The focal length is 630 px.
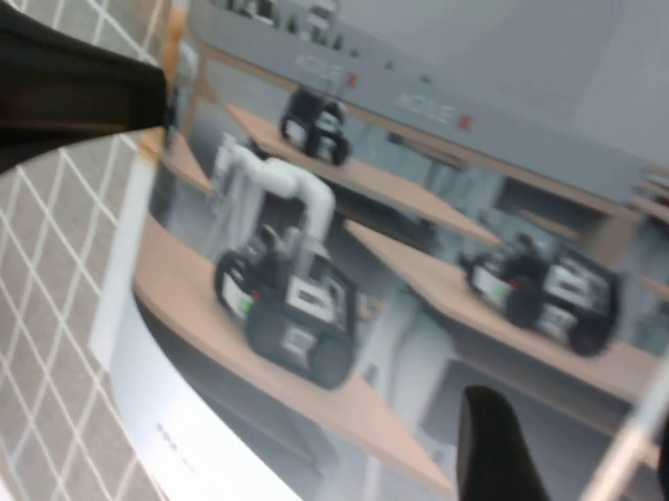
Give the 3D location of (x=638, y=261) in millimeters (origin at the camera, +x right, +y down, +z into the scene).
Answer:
(64, -1, 134)

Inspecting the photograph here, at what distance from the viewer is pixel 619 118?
0.14 m

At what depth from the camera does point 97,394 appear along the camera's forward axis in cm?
31.4

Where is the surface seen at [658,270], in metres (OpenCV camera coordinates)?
(0.067, 0.001, 0.132)

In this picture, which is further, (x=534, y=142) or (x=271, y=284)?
(x=271, y=284)

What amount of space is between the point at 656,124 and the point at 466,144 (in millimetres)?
43

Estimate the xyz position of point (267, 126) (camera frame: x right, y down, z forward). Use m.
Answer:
(-0.021, -0.044, 0.204)

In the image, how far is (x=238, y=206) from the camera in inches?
8.47

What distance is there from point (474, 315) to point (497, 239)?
0.02m

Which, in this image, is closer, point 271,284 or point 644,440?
point 644,440

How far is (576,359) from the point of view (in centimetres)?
14.3

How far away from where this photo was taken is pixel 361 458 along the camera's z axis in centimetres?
18.3

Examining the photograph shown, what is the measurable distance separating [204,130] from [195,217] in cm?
3.1

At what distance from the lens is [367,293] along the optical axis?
18.0cm

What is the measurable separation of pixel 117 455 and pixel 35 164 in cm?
16.4

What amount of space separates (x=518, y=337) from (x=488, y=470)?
0.235 feet

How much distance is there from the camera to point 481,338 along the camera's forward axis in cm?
15.8

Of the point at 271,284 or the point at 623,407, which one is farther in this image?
the point at 271,284

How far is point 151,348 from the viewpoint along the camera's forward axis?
0.843 feet

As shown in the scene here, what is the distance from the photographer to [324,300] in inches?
7.49

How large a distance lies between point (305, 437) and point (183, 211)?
0.10 m
